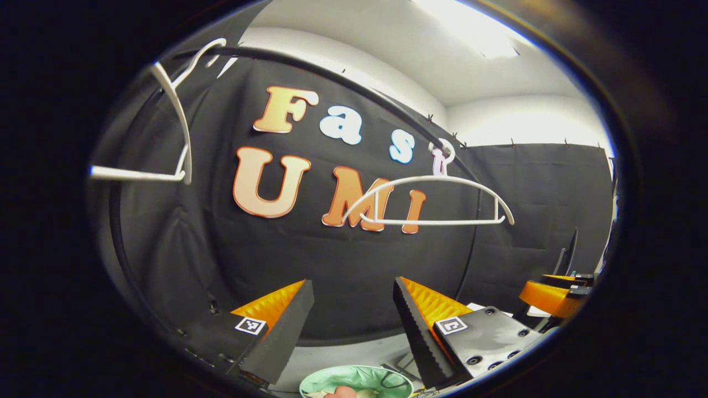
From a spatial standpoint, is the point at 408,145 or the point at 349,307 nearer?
the point at 349,307

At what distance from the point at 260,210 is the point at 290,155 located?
29.0 centimetres

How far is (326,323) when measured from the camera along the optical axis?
81.0cm

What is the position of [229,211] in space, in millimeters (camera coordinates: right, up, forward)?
(-530, -49, 619)

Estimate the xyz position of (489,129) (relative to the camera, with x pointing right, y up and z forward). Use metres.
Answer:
(1.781, 1.072, 1.604)

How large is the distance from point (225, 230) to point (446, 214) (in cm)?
130.7

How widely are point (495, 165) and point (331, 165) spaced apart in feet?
4.422

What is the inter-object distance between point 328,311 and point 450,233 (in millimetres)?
988

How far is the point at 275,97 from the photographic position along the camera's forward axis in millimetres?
643

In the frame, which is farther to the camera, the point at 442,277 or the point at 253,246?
the point at 442,277

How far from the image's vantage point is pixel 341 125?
80.4 cm

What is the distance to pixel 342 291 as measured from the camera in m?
0.814

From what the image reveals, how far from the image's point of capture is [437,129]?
1.147 m

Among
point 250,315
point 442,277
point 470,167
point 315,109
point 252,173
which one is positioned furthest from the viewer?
point 470,167

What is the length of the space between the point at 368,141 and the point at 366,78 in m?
1.227

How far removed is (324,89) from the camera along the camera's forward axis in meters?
0.765

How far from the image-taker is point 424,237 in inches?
39.17

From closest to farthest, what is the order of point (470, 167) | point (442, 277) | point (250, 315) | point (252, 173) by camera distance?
point (250, 315)
point (252, 173)
point (442, 277)
point (470, 167)

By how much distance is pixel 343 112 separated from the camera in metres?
0.813

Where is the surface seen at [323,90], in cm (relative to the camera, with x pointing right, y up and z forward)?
(-15.8, 67.0, 76.4)

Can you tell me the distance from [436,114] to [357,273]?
228.4 centimetres

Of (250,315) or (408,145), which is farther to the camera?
(408,145)

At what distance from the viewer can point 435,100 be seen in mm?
1913
